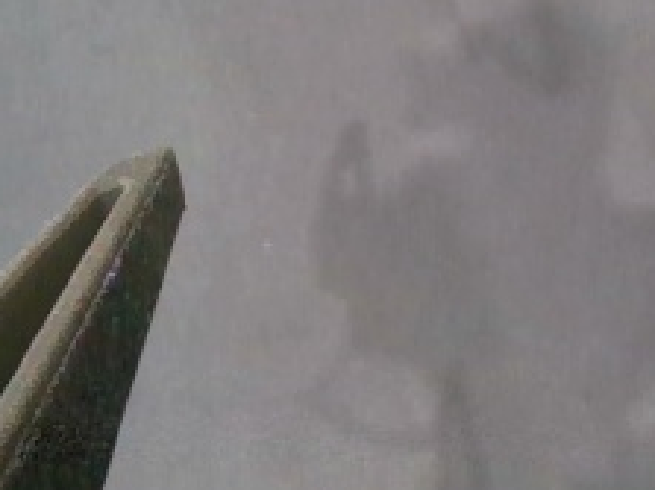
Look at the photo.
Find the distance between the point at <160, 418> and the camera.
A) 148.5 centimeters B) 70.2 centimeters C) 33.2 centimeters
C) 33.2 centimeters

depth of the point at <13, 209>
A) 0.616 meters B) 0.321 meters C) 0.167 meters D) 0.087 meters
B) 0.321 meters

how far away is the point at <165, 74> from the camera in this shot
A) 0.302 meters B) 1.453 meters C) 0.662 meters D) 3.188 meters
A) 0.302 meters

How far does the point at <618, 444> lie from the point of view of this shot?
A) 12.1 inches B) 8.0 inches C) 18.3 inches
A) 12.1 inches

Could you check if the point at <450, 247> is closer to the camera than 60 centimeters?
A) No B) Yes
B) Yes

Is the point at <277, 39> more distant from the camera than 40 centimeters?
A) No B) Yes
A) No

